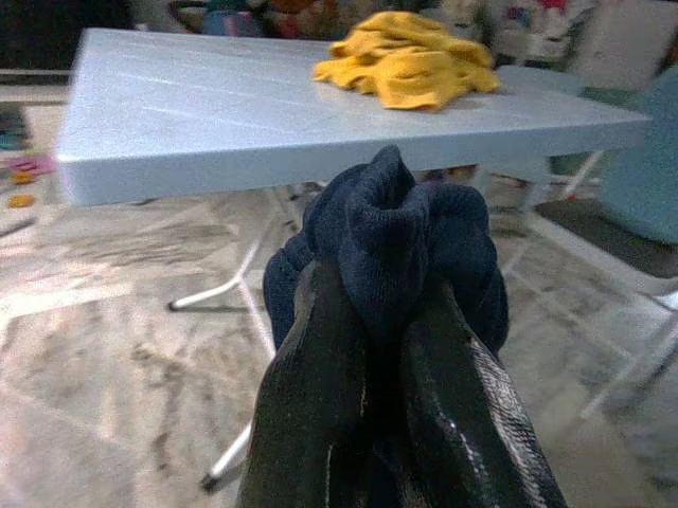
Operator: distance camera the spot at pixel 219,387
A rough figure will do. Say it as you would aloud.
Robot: One hundred one centimetres
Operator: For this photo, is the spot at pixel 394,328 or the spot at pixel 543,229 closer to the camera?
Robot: The spot at pixel 394,328
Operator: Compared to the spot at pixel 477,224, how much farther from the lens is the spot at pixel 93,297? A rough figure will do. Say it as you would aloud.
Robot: One hundred thirteen centimetres
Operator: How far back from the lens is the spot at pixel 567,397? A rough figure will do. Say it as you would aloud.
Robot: One hundred eleven centimetres
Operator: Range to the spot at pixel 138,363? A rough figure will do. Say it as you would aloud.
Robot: One hundred five centimetres
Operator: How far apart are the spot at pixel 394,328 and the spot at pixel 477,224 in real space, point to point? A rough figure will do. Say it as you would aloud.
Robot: Four centimetres
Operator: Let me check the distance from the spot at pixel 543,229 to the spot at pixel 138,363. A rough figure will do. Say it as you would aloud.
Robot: One hundred five centimetres
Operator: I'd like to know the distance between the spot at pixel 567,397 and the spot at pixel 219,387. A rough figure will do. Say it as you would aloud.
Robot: Eighty-seven centimetres
